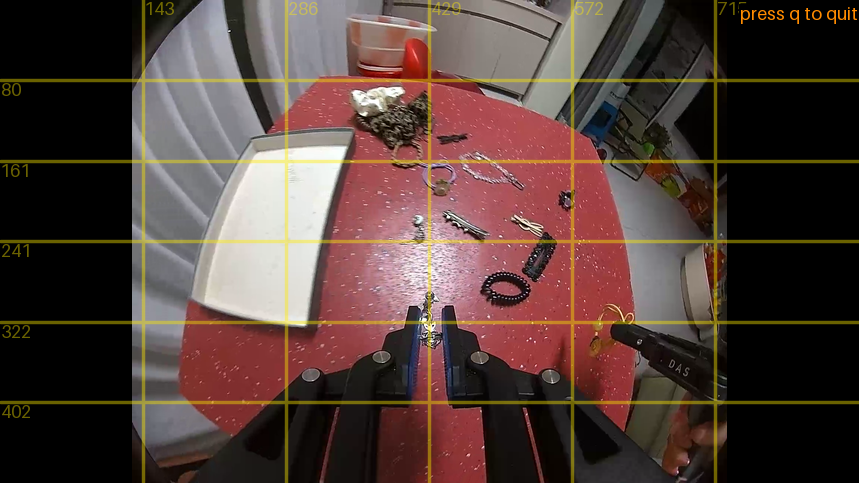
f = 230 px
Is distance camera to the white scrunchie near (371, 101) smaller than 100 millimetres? Nope
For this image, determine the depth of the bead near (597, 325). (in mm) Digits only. 201
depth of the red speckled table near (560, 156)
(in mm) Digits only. 400
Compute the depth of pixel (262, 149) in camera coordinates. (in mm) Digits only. 300
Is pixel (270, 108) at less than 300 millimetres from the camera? Nope
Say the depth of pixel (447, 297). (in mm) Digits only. 262
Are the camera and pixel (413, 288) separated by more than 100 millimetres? Yep
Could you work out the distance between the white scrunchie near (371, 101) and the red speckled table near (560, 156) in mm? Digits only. 385
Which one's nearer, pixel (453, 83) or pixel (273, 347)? pixel (273, 347)
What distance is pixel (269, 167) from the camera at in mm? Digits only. 290
